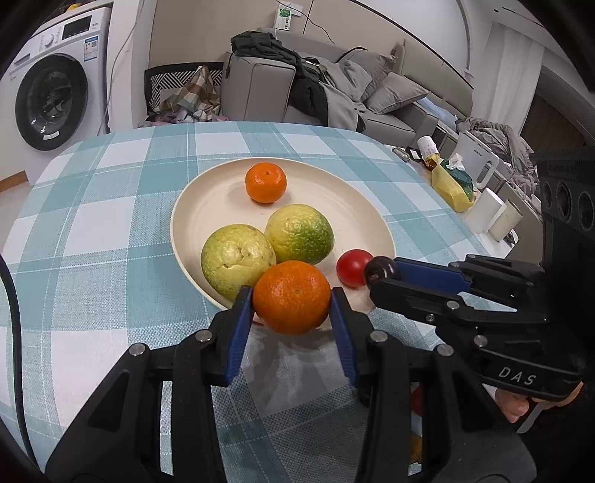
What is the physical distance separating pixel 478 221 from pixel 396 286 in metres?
0.627

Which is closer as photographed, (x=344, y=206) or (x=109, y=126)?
(x=344, y=206)

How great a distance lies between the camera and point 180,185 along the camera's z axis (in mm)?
229

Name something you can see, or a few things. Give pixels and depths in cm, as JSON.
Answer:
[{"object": "cream plate", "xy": [208, 207], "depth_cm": 20.5}, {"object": "red tomato", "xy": [353, 267], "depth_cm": 16.9}, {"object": "orange", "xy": [292, 296], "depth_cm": 10.5}, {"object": "sofa", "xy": [387, 129], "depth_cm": 114.8}]

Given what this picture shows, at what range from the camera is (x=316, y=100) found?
2.888 feet

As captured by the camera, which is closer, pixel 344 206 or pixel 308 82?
pixel 344 206

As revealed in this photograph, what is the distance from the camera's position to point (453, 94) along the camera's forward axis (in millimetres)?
1862

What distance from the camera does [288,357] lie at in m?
0.137

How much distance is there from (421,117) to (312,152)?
4.559 ft

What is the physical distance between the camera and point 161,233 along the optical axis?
7.12 inches

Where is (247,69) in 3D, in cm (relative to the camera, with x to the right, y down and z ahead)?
(-17.7, -65.6, 73.8)

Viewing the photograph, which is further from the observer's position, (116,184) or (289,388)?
(116,184)

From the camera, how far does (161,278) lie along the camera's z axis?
0.153 meters

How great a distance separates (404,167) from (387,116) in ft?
3.772

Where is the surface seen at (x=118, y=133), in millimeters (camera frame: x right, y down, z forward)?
(-299, -172, 285)

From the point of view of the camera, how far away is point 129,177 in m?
0.219

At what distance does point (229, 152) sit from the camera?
0.297 m

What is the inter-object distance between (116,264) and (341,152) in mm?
371
